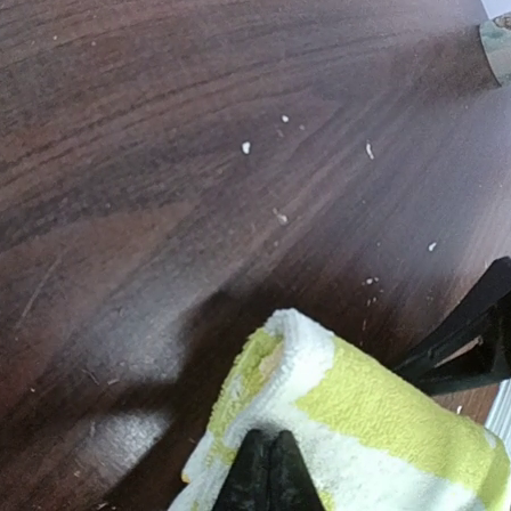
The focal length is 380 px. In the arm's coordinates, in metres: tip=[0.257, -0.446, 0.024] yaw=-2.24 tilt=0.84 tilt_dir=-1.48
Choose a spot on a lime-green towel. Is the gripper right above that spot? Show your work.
Lime-green towel: pixel (382, 447)
Where the gripper would land: (230, 429)
Gap right in the picture ~ 0.024 m
Gap up in the picture ~ -0.001 m
Picture right, in the arm's axes = (cos(yaw), sin(yaw)) = (cos(-2.24), sin(-2.24)) = (-0.620, -0.784)
Picture up, in the arm's axes = (-sin(yaw), cos(yaw)) = (0.784, -0.620)
Move = gap right * picture right + gap up * picture up = 0.024 * (-0.620, -0.784) + (-0.001) * (0.784, -0.620) = (-0.016, -0.018) m
New position = tip + move = (0.257, -0.446) + (-0.016, -0.018) = (0.241, -0.464) m
Length of the move = sqrt((-0.016)**2 + (-0.018)**2) = 0.024 m
Lined up (within 0.02 m)? 0.024 >= 0.02, so no
